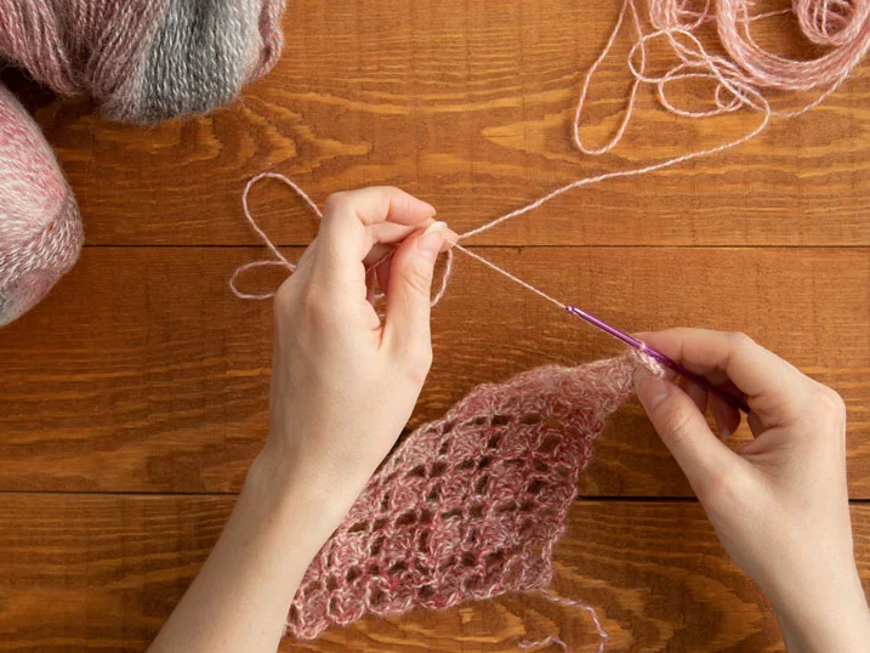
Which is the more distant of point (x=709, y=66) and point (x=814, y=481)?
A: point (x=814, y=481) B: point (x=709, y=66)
B
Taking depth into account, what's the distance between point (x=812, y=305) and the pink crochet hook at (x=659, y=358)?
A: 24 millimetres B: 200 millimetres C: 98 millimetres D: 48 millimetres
C
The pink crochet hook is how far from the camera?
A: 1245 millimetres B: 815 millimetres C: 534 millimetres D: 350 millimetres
C
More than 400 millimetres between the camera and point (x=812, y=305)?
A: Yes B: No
A
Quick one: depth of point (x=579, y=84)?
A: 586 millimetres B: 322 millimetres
A
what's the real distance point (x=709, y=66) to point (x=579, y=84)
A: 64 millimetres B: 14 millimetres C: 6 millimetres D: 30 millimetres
A
